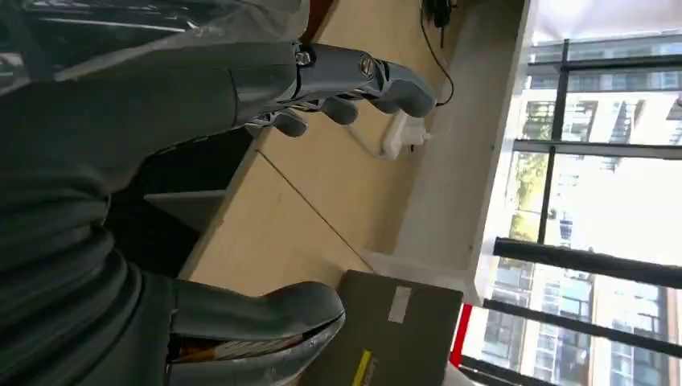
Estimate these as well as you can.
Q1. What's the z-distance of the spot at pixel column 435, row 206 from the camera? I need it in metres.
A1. 0.743 m

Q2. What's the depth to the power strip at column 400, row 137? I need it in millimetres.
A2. 692 mm

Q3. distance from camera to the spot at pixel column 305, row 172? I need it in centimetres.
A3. 52.1 cm

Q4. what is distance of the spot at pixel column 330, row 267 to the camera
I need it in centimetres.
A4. 60.3 cm

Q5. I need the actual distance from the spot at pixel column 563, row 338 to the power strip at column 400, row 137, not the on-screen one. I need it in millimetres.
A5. 1622 mm

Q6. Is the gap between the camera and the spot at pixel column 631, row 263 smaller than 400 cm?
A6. Yes

